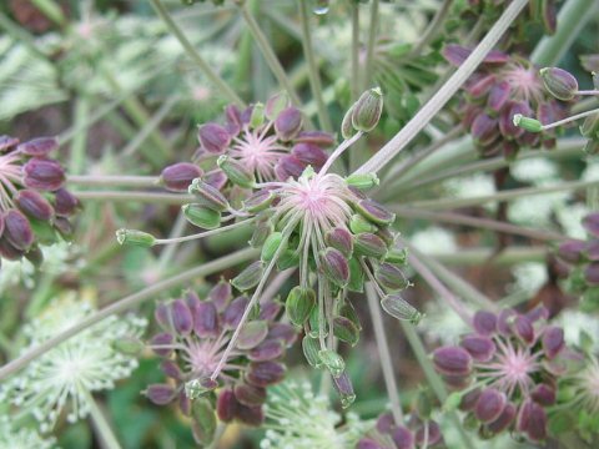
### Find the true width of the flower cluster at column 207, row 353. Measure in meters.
0.022 m

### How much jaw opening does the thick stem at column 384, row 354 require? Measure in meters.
0.002 m

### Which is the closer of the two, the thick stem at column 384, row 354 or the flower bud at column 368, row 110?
The flower bud

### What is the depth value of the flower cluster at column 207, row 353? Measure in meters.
0.224 m

